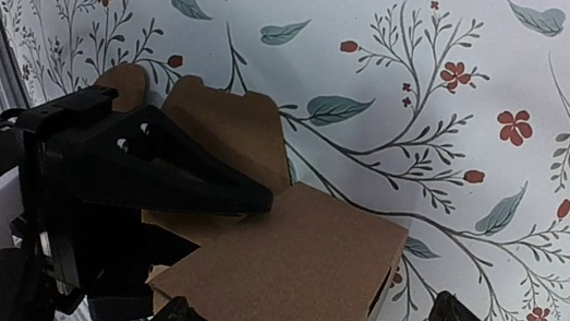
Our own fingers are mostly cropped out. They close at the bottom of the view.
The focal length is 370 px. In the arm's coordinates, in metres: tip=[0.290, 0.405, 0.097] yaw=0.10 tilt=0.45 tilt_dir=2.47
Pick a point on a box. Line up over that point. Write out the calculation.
Box: pixel (287, 285)
Spot straight below the gripper: (331, 280)
Gap right in the picture ≈ -0.013 m
Gap up in the picture ≈ -0.001 m
Picture right, in the arm's axes = (cos(yaw), sin(yaw)) = (cos(0.10), sin(0.10)) = (0.995, 0.100)
Picture up, in the arm's axes = (-sin(yaw), cos(yaw)) = (-0.100, 0.995)
Move = gap right × picture right + gap up × picture up = -0.013 × (0.995, 0.100) + (-0.001) × (-0.100, 0.995) = (-0.013, -0.002) m
New position = tip + move = (0.290, 0.405) + (-0.013, -0.002) = (0.277, 0.403) m
Length of the move = √((-0.013)² + (-0.002)²) = 0.013 m
Already lined up (within 0.02 m)? 0.013 < 0.02, so yes
